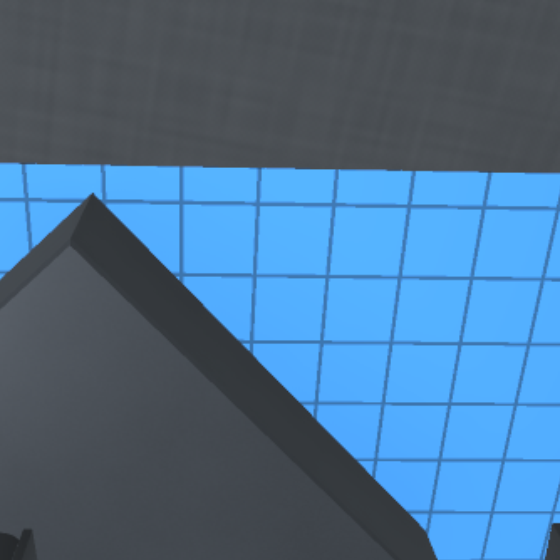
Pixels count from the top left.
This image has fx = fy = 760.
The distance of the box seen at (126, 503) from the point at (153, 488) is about 0.007 m.
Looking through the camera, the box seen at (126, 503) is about 0.159 m away.
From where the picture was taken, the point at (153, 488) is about 0.158 m away.
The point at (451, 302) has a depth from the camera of 0.188 m.
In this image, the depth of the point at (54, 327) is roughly 0.143 m.
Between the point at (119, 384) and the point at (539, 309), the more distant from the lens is the point at (539, 309).
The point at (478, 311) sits 0.189 m from the camera.
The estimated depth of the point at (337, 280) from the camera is 0.183 m.
